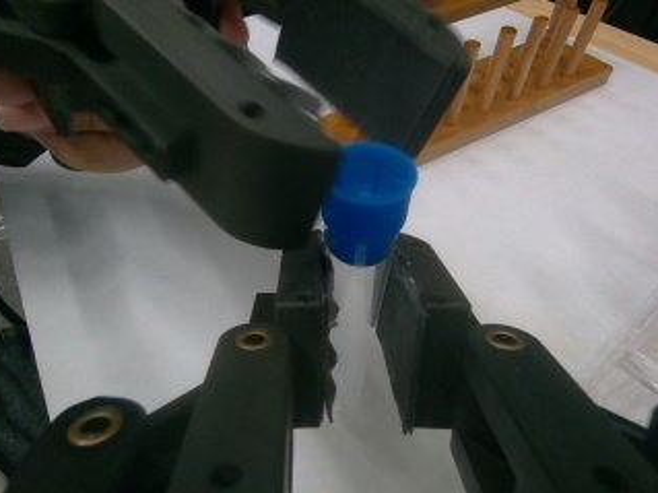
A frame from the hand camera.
Is the camera more than 4 cm away from the blue cap at (368, 201)?
Answer: yes
Is the spot at pixel (508, 260) farther from the camera than the spot at pixel (450, 124), or is it the other way around?
Answer: the spot at pixel (450, 124)
Check: the spot at pixel (450, 137) nearer than 20 cm to camera?
Answer: no
Please estimate how far the spot at pixel (597, 126) lies from the blue cap at (368, 201). Round it.
Answer: 35 cm
depth of the spot at pixel (489, 308)
Round it.
Answer: 24 cm
